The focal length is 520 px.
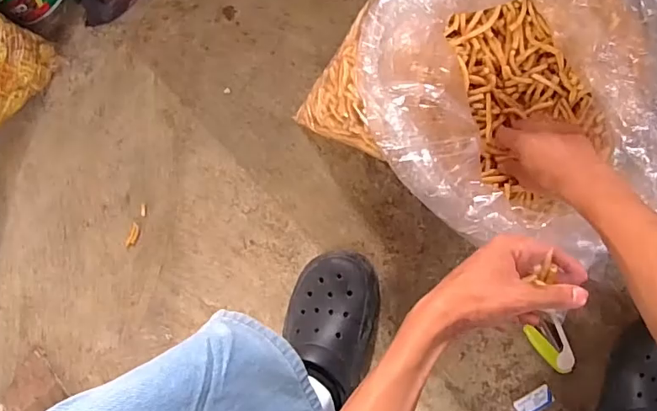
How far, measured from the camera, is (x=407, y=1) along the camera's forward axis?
433mm

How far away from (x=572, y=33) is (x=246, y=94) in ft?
1.614

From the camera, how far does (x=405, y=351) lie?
1.253ft

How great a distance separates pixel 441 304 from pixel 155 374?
24.2 cm

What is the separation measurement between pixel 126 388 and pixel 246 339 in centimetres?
17.0

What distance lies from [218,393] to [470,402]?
0.382m

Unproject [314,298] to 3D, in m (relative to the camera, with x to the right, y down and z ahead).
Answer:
(-0.019, 0.118, 0.656)

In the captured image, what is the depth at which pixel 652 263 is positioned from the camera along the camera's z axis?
323 millimetres

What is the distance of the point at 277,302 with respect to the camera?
732 millimetres

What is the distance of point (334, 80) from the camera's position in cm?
65.1

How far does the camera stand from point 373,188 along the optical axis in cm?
73.7

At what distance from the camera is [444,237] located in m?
0.700

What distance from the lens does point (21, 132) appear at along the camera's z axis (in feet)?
2.962

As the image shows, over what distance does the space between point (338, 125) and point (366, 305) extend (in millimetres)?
235

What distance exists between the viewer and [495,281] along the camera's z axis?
1.298ft

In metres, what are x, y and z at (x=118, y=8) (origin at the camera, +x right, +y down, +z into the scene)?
(-0.404, -0.366, 0.864)

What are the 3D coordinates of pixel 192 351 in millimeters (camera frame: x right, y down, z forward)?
(-126, 131, 446)
